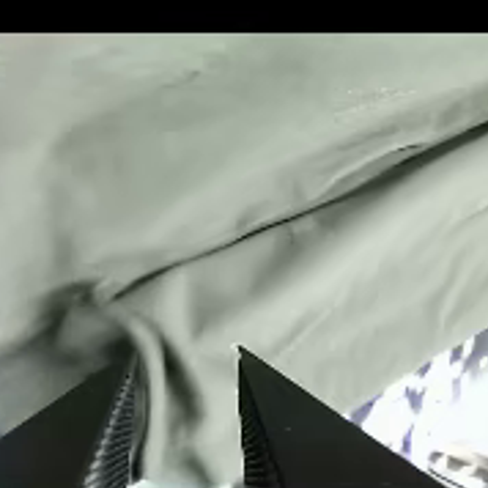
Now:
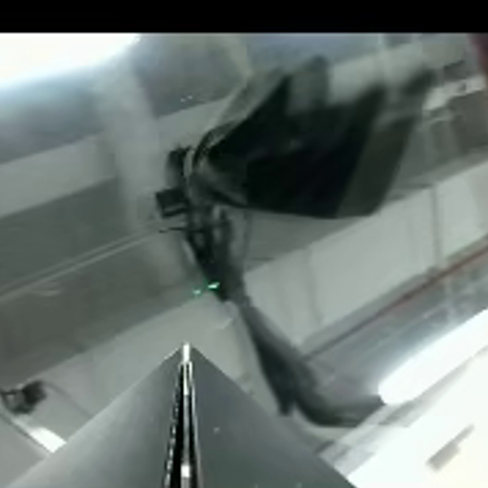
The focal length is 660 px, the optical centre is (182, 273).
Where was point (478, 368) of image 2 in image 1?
out of view
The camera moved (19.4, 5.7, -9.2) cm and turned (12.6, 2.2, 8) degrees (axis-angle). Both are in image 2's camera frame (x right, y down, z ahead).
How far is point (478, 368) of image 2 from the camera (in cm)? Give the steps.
Match in image 1: out of view, so can't triangulate
Estimated depth ≈ 69.1 cm
